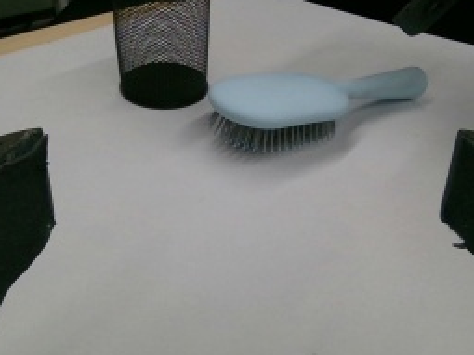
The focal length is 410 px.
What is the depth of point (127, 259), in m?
0.222
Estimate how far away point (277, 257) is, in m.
0.230
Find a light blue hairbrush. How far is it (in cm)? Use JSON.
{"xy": [279, 110], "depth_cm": 28.6}
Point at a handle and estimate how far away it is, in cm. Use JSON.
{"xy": [396, 84], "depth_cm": 36.8}
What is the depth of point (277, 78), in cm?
32.4
